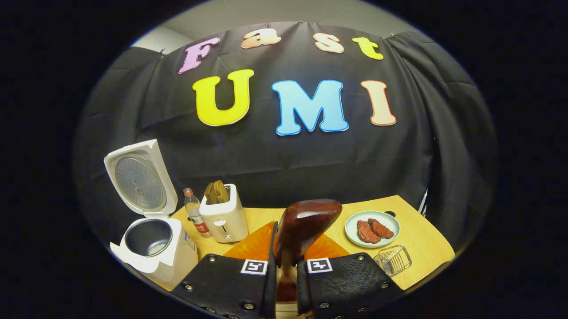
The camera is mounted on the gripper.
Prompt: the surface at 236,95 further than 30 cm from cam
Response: yes

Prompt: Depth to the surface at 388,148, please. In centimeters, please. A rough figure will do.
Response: 62

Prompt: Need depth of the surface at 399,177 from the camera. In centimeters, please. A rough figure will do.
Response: 63

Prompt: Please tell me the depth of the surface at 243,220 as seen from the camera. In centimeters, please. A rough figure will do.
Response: 43

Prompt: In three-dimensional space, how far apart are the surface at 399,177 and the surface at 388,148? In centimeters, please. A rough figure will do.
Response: 22

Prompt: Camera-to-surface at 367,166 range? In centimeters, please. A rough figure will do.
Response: 65

